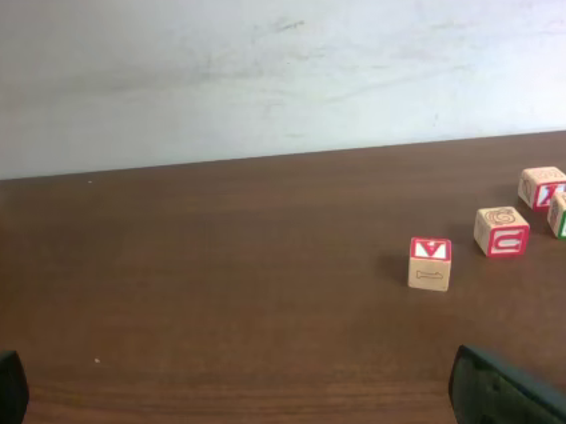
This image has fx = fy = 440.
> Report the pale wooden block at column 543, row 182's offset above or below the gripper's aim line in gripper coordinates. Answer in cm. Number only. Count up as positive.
-7.5
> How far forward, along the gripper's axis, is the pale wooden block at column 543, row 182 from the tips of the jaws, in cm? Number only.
31.0
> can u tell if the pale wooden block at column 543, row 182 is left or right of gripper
right
